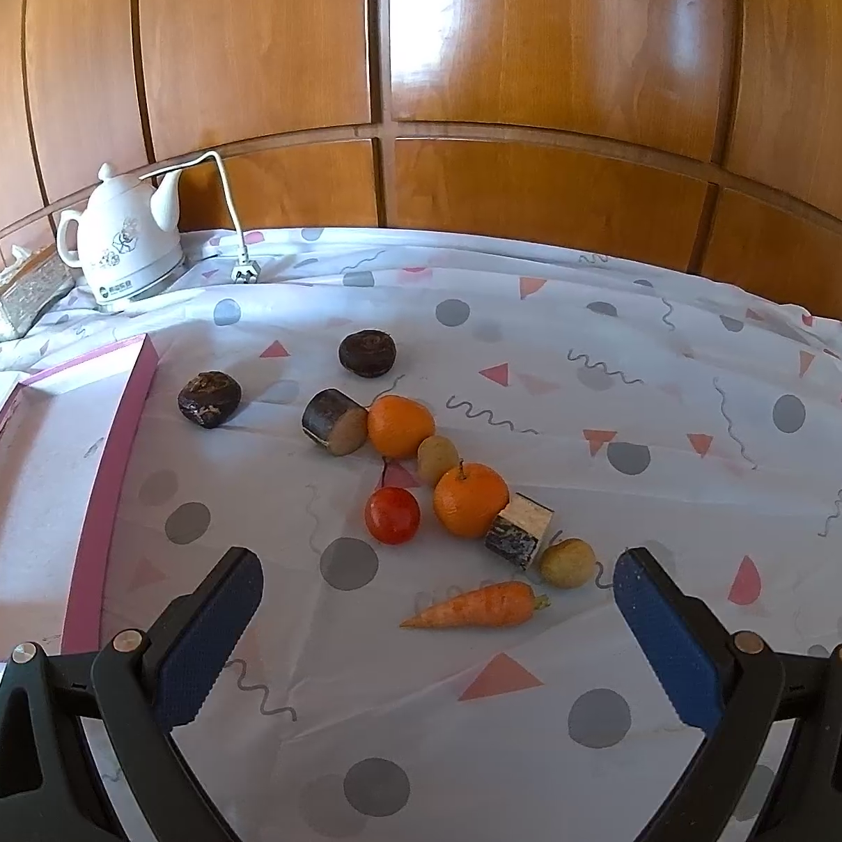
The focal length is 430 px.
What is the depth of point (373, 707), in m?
0.154
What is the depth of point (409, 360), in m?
0.340
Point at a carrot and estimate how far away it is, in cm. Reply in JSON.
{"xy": [473, 607], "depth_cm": 18.1}
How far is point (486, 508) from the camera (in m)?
0.207
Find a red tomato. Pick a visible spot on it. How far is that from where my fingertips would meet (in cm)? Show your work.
Where the fingertips would meet: pixel (441, 540), depth ≈ 12.9 cm
Red tomato: pixel (392, 515), depth ≈ 21.1 cm
Ahead = object depth − fingertip depth = 21.1 − 12.9 = 8.2 cm
Right of the fingertips ≈ -2.4 cm
Down from the fingertips ≈ 1.0 cm
Total distance = √(ahead² + right² + down²) = √(8.2² + (-2.4)² + 1.0²) = 8.6 cm
